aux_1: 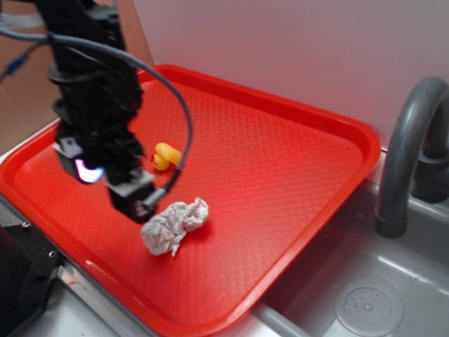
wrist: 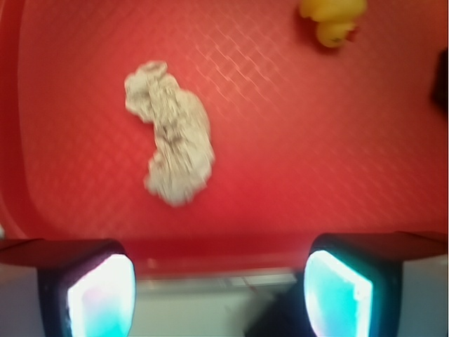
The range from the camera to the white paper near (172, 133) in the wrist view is 0.118 metres.
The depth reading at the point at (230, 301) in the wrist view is 0.160 metres.
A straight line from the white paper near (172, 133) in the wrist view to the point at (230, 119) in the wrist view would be 0.040 metres long.
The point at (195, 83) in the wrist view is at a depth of 0.136 metres.
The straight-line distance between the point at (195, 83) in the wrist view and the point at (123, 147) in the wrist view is 0.058 metres.
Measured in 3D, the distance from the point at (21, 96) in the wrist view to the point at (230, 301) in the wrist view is 0.191 metres.
